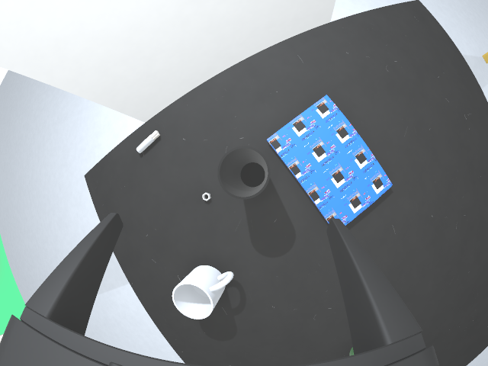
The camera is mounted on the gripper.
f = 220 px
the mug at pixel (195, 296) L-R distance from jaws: left by 3.3in
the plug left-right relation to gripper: left
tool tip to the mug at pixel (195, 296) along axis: 4.5in
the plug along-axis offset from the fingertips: 11.7in
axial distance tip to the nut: 9.2in
